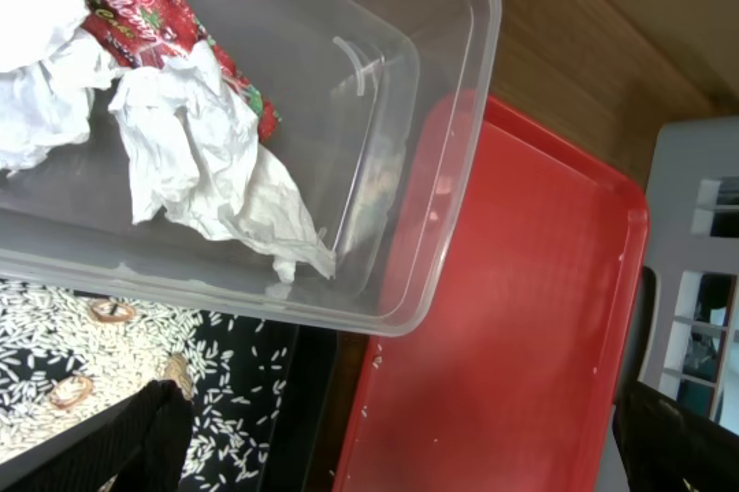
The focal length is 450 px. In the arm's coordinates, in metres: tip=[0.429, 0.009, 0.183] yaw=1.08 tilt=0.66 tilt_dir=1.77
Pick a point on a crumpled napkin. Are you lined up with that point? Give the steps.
Crumpled napkin: pixel (205, 172)
Going straight down, the gripper lands at: (280, 322)
Gap right in the image ~ -0.018 m
Gap up in the image ~ 0.063 m
Image right, in the arm's axes = (cos(yaw), sin(yaw)) = (cos(1.08), sin(1.08)) = (0.471, 0.882)
Image up, in the arm's axes = (-sin(yaw), cos(yaw)) = (-0.882, 0.471)
Move = gap right * image right + gap up * image up = -0.018 * (0.471, 0.882) + 0.063 * (-0.882, 0.471) = (-0.064, 0.014) m
New position = tip + move = (0.429, 0.009) + (-0.064, 0.014) = (0.365, 0.023) m
Distance to move = sqrt((-0.064)**2 + 0.014**2) = 0.066 m
Lined up (within 0.02 m)? 0.066 >= 0.02, so no
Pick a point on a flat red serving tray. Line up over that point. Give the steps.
Flat red serving tray: pixel (513, 315)
Going straight down, the gripper lands at: (280, 322)
Gap right in the image ~ 0.232 m
Gap up in the image ~ -0.039 m
Image right, in the arm's axes = (cos(yaw), sin(yaw)) = (cos(1.08), sin(1.08)) = (0.471, 0.882)
Image up, in the arm's axes = (-sin(yaw), cos(yaw)) = (-0.882, 0.471)
Move = gap right * image right + gap up * image up = 0.232 * (0.471, 0.882) + (-0.039) * (-0.882, 0.471) = (0.144, 0.186) m
New position = tip + move = (0.429, 0.009) + (0.144, 0.186) = (0.573, 0.195) m
Distance to move = sqrt(0.144**2 + 0.186**2) = 0.235 m
Lined up before moving (within 0.02 m)? 0.235 >= 0.02, so no
